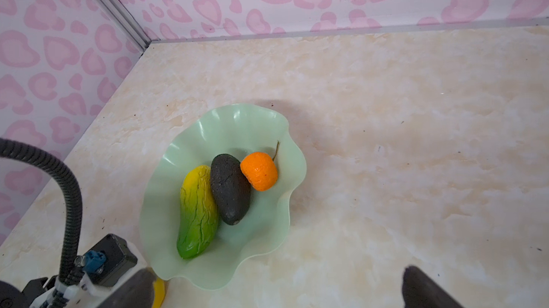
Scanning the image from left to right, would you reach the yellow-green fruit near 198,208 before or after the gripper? Before
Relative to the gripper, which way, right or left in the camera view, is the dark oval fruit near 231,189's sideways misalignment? Left
